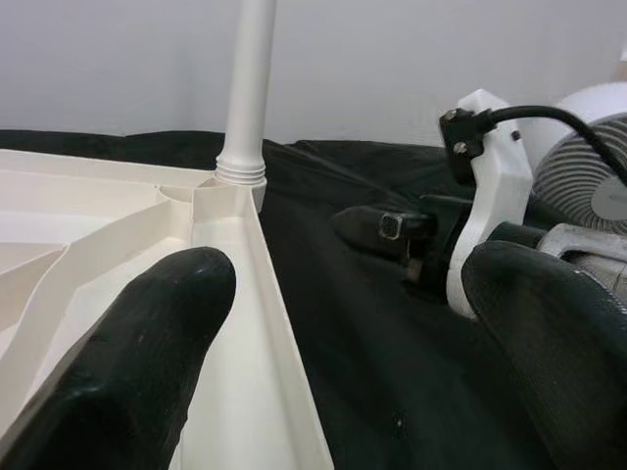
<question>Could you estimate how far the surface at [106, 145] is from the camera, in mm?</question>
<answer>The surface at [106, 145] sits about 484 millimetres away.</answer>
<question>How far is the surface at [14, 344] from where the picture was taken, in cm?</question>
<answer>17 centimetres, roughly.</answer>
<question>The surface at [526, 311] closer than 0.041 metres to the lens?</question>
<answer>no</answer>
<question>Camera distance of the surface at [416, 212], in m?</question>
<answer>Roughly 0.22 metres from the viewpoint.</answer>
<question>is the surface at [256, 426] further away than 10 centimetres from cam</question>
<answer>yes</answer>
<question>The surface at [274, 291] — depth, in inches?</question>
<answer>Around 10 inches.</answer>
